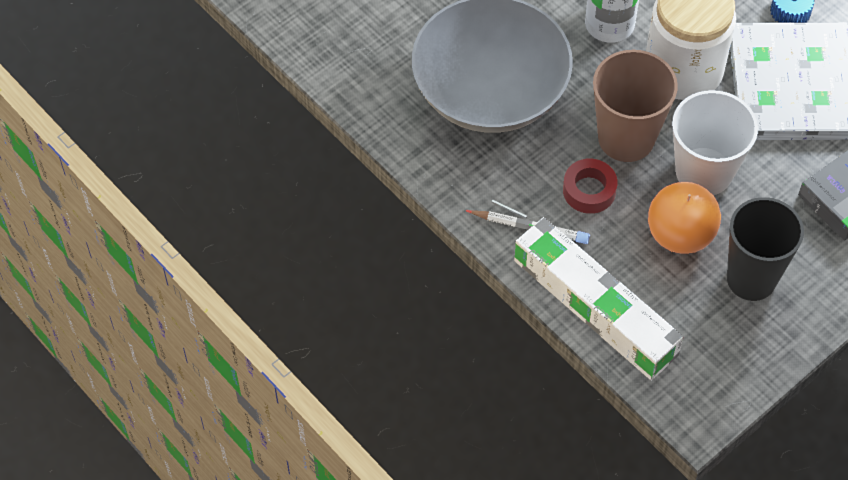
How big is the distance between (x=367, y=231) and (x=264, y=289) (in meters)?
0.17

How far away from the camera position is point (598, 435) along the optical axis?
8.011ft

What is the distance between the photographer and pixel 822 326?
6.042ft

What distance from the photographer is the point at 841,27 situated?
6.565ft

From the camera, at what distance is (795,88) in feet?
6.44

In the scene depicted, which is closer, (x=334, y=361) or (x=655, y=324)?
(x=655, y=324)

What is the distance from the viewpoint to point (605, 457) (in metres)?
2.43

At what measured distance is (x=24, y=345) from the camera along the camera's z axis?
2510 millimetres

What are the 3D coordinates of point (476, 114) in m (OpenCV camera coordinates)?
(0.055, -0.131, 1.963)

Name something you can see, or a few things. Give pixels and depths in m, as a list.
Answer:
- cup (712, 137): 1.927 m

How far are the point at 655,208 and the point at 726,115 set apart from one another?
0.13 meters

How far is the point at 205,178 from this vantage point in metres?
2.64

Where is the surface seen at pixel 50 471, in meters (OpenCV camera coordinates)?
(-0.480, 0.297, 2.419)

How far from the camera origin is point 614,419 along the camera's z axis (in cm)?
245.3

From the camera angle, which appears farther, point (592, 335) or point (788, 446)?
point (788, 446)

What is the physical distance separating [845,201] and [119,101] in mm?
1201

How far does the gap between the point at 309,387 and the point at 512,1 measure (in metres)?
0.72

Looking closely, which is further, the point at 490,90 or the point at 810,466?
the point at 810,466
